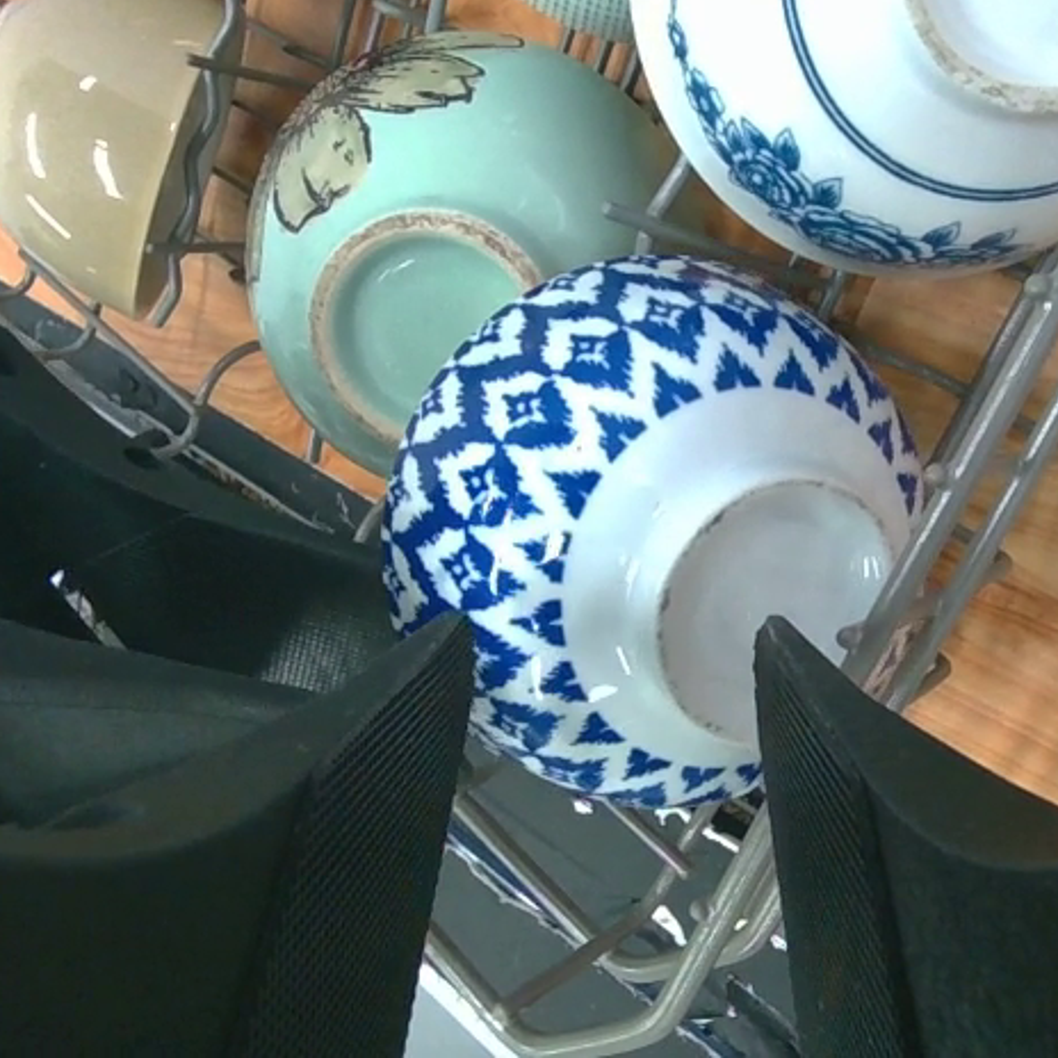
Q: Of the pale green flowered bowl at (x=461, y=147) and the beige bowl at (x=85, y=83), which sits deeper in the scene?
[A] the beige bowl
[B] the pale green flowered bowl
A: [A] the beige bowl
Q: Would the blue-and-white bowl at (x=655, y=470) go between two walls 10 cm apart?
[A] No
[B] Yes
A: [B] Yes
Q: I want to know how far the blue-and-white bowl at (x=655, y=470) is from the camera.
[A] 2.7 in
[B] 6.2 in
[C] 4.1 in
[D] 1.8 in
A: [B] 6.2 in
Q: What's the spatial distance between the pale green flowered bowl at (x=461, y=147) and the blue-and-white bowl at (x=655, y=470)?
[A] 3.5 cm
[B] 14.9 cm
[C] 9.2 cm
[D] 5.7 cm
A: [C] 9.2 cm
